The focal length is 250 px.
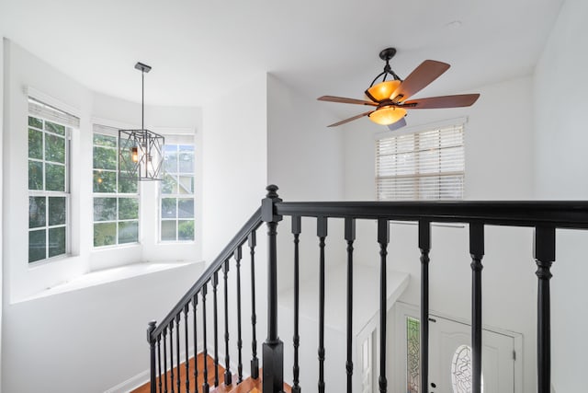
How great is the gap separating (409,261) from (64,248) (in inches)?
173

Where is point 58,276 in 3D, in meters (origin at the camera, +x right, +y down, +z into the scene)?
(-2.54, 0.86, 2.64)

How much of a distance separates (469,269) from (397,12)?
10.1 feet

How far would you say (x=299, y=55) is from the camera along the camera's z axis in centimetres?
241

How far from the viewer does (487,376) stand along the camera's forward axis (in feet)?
9.93

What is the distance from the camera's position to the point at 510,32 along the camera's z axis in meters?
2.06

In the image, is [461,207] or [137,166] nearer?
[461,207]

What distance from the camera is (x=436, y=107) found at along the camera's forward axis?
6.84 ft

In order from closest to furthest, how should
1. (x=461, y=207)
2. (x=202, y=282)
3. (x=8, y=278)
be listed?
1. (x=461, y=207)
2. (x=202, y=282)
3. (x=8, y=278)

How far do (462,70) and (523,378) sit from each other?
3535mm

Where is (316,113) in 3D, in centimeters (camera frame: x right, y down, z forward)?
(33, -121, 360)

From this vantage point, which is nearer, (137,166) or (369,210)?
(369,210)

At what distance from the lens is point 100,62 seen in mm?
2459

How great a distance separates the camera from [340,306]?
2.62 m

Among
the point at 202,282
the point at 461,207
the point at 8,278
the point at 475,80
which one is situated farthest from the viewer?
the point at 475,80

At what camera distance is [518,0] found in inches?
67.9

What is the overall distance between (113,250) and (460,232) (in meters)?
4.59

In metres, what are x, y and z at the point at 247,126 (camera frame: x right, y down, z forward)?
(-0.56, -0.84, 2.95)

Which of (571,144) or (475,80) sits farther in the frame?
(475,80)

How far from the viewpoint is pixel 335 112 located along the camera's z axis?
3.94m

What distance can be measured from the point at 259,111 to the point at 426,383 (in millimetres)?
2685

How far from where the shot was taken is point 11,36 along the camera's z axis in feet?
6.77

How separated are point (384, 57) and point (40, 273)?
400 cm
